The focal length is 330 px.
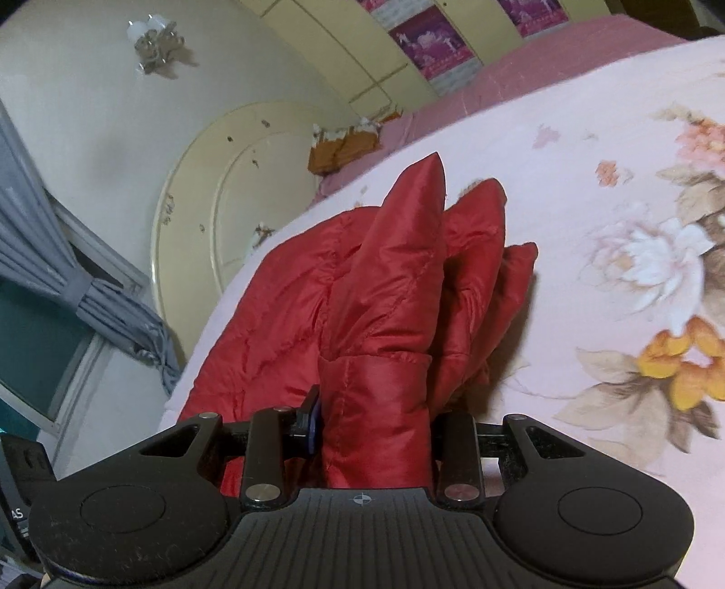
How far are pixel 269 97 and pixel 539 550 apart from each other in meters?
2.00

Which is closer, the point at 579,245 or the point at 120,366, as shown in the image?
the point at 579,245

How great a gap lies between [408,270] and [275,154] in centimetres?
154.3

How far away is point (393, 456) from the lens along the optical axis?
84mm

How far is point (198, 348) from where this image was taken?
0.63m

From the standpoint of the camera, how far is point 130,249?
90.1 centimetres

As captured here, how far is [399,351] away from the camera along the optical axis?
0.317ft

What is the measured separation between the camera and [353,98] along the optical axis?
2051 millimetres

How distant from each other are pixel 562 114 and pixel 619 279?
0.27 meters

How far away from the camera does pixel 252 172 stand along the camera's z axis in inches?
50.07

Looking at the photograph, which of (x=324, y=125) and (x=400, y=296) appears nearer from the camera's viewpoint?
(x=400, y=296)

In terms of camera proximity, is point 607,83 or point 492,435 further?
point 607,83

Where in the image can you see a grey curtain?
(55, 281)

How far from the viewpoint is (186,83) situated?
44.84 inches

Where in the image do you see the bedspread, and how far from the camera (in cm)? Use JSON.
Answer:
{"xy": [611, 226], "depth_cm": 19.7}

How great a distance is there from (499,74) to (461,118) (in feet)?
1.13

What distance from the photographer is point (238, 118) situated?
126.8 centimetres

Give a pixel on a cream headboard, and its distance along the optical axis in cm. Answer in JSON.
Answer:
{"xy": [217, 195], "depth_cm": 112.5}

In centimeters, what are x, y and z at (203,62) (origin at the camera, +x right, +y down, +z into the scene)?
(-81.2, -127.5, 122.0)

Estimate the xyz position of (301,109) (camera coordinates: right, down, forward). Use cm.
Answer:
(-34.7, -114.4, 162.6)
